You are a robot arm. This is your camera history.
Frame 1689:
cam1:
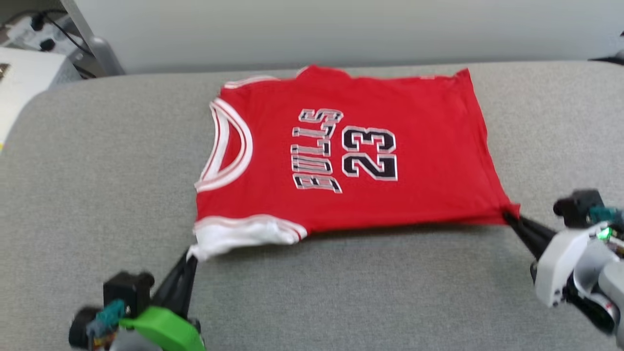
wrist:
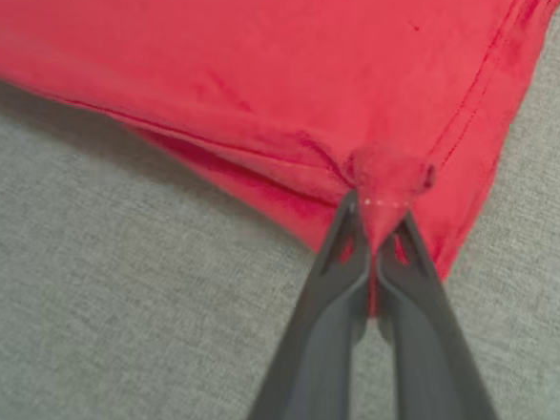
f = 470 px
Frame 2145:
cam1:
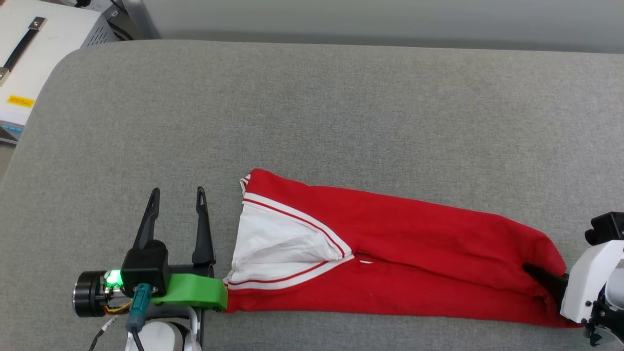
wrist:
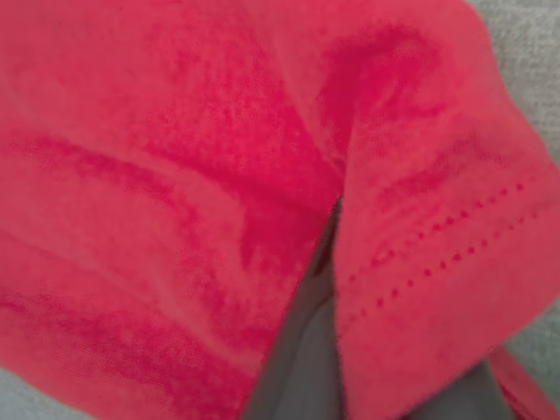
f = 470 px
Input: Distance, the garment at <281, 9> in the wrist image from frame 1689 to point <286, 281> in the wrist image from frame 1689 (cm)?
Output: 11.3 centimetres
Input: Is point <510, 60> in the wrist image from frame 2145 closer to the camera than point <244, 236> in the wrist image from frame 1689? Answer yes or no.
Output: yes
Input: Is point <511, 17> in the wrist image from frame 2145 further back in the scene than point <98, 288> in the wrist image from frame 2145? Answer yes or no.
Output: no
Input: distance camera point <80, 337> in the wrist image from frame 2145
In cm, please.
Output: 16.8 centimetres
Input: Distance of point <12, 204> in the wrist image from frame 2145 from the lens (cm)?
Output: 16.8 centimetres
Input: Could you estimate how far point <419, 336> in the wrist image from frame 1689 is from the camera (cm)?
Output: 6.9 centimetres
